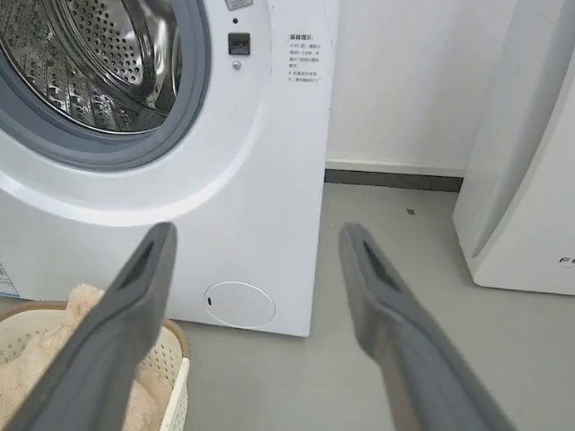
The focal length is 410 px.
depth at the point at (552, 296): 79 centimeters
depth reading for the point at (303, 321): 65 centimeters
depth order the point at (97, 20) vs the point at (326, 198) - farther: the point at (326, 198)
the point at (326, 198) to the point at (97, 20) straight line: 64 centimeters
